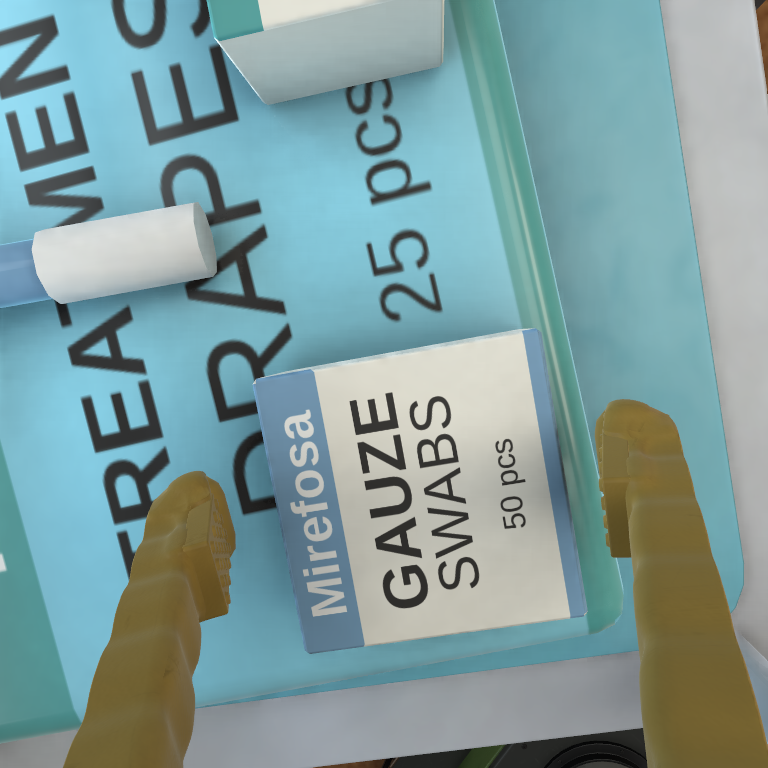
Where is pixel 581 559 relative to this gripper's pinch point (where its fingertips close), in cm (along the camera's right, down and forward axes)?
(5.4, 2.9, 2.6)

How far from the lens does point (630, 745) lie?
0.950m

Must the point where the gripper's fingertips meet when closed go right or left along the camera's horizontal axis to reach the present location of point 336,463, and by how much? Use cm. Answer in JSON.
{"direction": "left", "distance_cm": 1.9}

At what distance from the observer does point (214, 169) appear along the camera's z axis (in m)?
0.198

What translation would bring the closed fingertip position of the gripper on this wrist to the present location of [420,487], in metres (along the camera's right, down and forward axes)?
(0.003, 0.001, -0.007)

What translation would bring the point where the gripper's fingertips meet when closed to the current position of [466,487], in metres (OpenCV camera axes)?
(0.014, 0.001, -0.008)

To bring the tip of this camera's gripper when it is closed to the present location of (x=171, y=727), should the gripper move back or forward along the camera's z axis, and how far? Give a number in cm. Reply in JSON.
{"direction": "back", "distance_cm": 7.8}

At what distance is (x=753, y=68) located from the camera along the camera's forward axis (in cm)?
24.1

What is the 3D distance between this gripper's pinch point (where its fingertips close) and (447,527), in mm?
17

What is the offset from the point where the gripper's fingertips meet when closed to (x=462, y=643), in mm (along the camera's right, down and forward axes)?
(18, 57, 32)

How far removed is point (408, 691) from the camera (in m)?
0.271

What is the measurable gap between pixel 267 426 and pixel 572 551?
0.084m

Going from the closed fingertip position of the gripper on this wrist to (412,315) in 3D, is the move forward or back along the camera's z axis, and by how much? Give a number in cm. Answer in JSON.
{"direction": "forward", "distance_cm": 2.5}

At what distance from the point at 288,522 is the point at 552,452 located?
0.070 metres

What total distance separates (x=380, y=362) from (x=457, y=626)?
0.071 m

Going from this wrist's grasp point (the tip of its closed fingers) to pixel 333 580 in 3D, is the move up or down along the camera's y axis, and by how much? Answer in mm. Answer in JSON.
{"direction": "down", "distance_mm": 26}

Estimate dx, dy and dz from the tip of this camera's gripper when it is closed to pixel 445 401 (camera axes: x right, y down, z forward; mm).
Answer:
(9, -21, -9)

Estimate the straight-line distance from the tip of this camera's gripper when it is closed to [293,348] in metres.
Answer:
0.058

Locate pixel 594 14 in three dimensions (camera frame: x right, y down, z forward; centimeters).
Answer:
(7.9, -13.9, 24.1)

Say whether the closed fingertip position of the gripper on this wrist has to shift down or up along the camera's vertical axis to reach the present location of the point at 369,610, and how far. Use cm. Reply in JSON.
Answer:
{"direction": "down", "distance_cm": 3.4}
